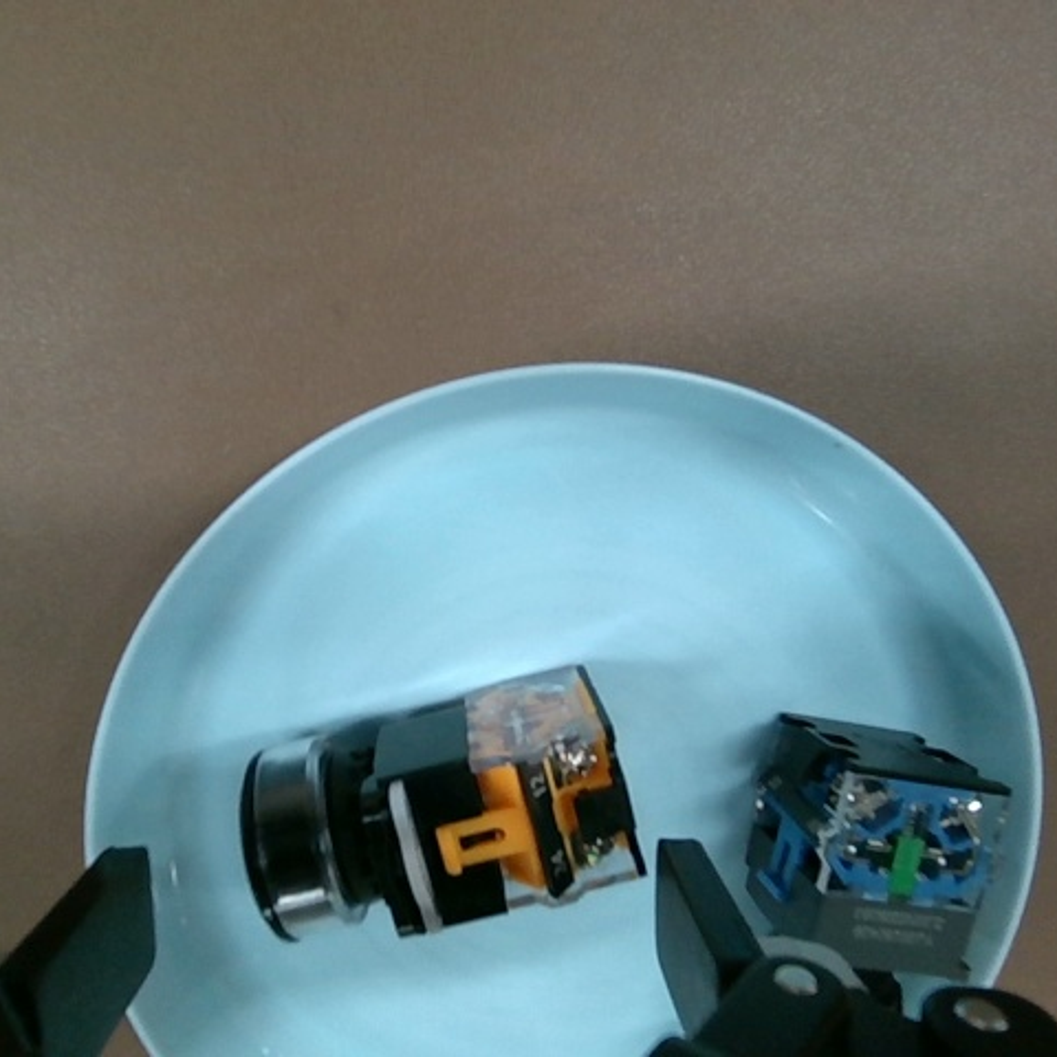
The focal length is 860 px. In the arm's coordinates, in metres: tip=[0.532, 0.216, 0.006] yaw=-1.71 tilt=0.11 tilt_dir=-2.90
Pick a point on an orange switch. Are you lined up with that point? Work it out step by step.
Orange switch: at (456, 804)
Going straight down, the gripper lands at: (409, 860)
Offset right in the picture ~ 0.009 m
Offset up in the picture ~ 0.020 m
Picture right, in the arm's axes = (cos(yaw), sin(yaw)) = (cos(-1.71), sin(-1.71)) = (-0.139, -0.990)
Picture up, in the arm's axes = (-sin(yaw), cos(yaw)) = (0.990, -0.139)
Move = offset right * picture right + offset up * picture up = 0.009 * (-0.139, -0.990) + 0.020 * (0.990, -0.139) = (0.019, -0.012) m
Goal = tip + move = (0.532, 0.216) + (0.019, -0.012) = (0.551, 0.204) m
Length of the move = sqrt(0.019**2 + (-0.012)**2) = 0.022 m
Lined up (within 0.02 m)? 0.022 >= 0.02, so no
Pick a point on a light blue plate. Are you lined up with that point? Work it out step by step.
Light blue plate: at (633, 529)
Going straight down, the gripper lands at: (409, 860)
Offset right in the picture ~ 0.046 m
Offset up in the picture ~ 0.061 m
Picture right, in the arm's axes = (cos(yaw), sin(yaw)) = (cos(-1.71), sin(-1.71)) = (-0.139, -0.990)
Picture up, in the arm's axes = (-sin(yaw), cos(yaw)) = (0.990, -0.139)
Move = offset right * picture right + offset up * picture up = 0.046 * (-0.139, -0.990) + 0.061 * (0.990, -0.139) = (0.054, -0.054) m
Goal = tip + move = (0.532, 0.216) + (0.054, -0.054) = (0.586, 0.162) m
Length of the move = sqrt(0.054**2 + (-0.054)**2) = 0.076 m
Lined up (within 0.02 m)? 0.076 >= 0.02, so no
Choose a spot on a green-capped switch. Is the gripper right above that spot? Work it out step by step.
Green-capped switch: at (881, 848)
Going straight down, the gripper lands at: (409, 860)
Offset right in the picture ~ 0.088 m
Offset up in the picture ~ 0.005 m
Picture right, in the arm's axes = (cos(yaw), sin(yaw)) = (cos(-1.71), sin(-1.71)) = (-0.139, -0.990)
Picture up, in the arm's axes = (-sin(yaw), cos(yaw)) = (0.990, -0.139)
Move = offset right * picture right + offset up * picture up = 0.088 * (-0.139, -0.990) + 0.005 * (0.990, -0.139) = (-0.007, -0.088) m
Goal = tip + move = (0.532, 0.216) + (-0.007, -0.088) = (0.525, 0.128) m
Length of the move = sqrt((-0.007)**2 + (-0.088)**2) = 0.088 m
Lined up (within 0.02 m)? 0.088 >= 0.02, so no
